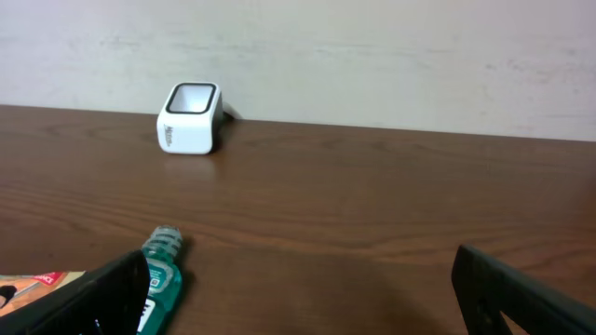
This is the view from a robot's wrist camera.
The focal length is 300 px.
* **camera-nearest of the point at (466, 75) and the point at (426, 227):** the point at (426, 227)
* **camera-nearest of the point at (531, 56) and the point at (179, 242):** the point at (179, 242)
* **camera-nearest of the point at (165, 318) and the point at (576, 40):** the point at (165, 318)
* **the point at (79, 299) distance from lens:** 6.8 cm
* **range the point at (179, 242) to the point at (426, 227):** 27.8 cm
* **d(the point at (466, 75), the point at (79, 299)):** 59.5 cm
